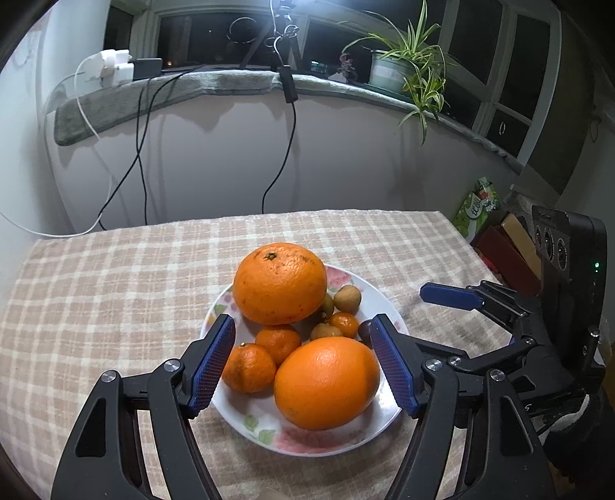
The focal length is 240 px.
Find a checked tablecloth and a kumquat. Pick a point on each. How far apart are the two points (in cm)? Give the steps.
Checked tablecloth: pixel (115, 292), depth ≈ 20.0 cm
Kumquat: pixel (344, 324), depth ≈ 20.3 cm
Gap across the image ≈ 24.6 cm
Depth gap = 20.3 - 20.0 = 0.3 cm
Distance = √(gap across the image² + depth gap²) = √(24.6² + 0.3²) = 24.6 cm
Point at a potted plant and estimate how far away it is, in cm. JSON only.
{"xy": [408, 65], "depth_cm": 36.1}
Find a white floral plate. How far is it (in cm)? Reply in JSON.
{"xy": [238, 414], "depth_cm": 13.3}
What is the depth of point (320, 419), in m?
0.119
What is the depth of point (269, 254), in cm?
17.2
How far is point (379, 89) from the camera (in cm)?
43.3
